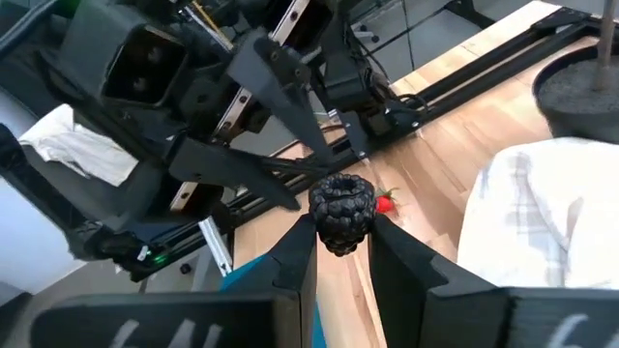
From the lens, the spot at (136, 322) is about 35 millimetres away.
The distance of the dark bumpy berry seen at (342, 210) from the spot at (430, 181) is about 425 millimetres.
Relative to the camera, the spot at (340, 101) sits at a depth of 515 millimetres.
